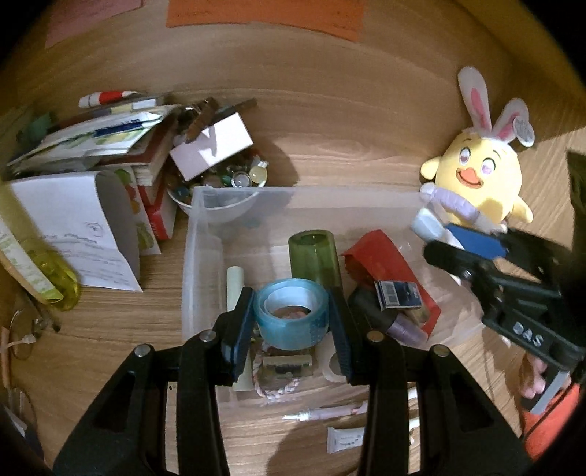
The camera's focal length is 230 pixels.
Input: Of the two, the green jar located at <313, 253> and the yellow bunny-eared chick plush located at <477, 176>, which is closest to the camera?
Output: The green jar
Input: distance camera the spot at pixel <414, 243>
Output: 0.273 metres
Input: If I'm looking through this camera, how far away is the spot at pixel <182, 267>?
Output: 0.205 metres
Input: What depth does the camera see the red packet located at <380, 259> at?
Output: 0.215 metres
